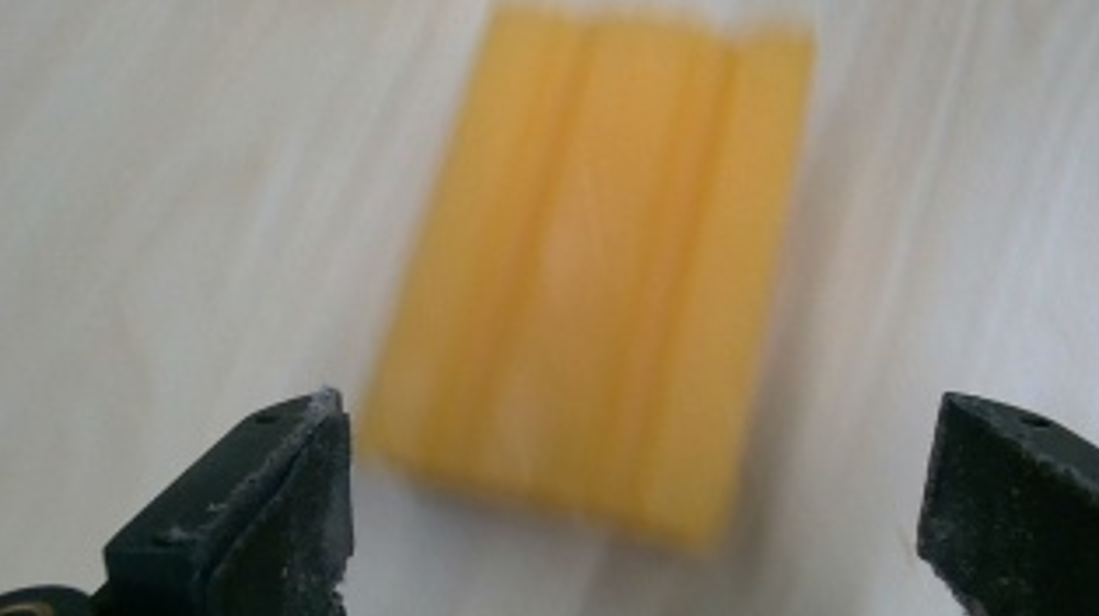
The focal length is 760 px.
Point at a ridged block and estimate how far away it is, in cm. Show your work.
Position in the image: (593, 267)
Edges: (424, 218), (769, 295)
Apparent size = √((769 − 424)² + (295 − 218)²) = 353 px
Actual size ≈ 7.0 cm
Depth = focal length × actual size / apparent size = 760 × 7.0 / 353 = 15.1 cm
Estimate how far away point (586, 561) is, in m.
0.16
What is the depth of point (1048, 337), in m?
0.16
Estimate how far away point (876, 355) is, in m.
0.17
